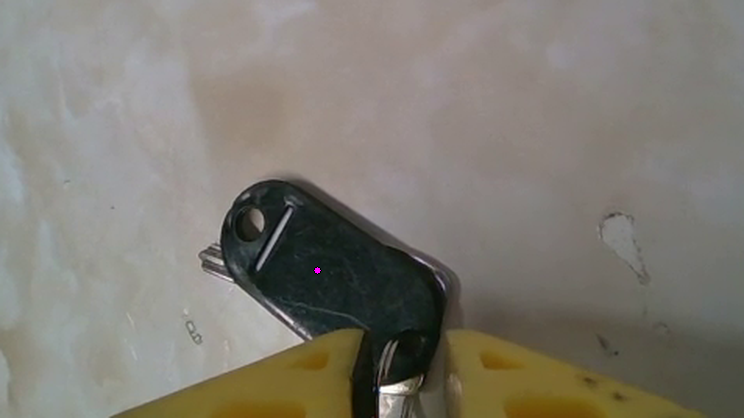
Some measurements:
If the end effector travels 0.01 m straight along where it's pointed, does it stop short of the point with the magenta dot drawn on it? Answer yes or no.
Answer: yes
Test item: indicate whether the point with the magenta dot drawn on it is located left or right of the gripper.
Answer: left
